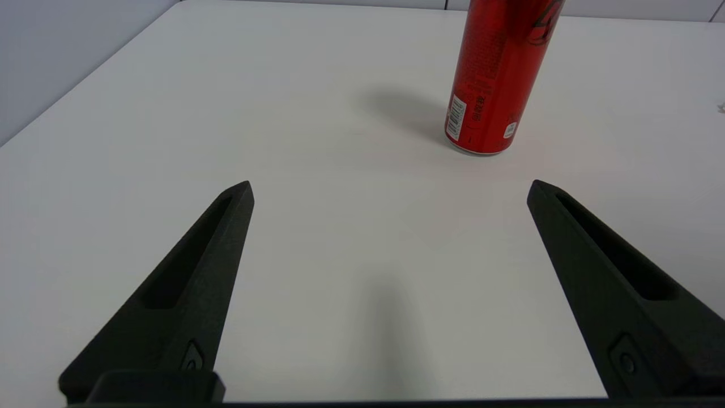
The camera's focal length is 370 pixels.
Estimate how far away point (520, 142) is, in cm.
31.0
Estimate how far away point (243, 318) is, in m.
0.184
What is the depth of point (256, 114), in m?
0.326
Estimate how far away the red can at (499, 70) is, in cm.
25.8
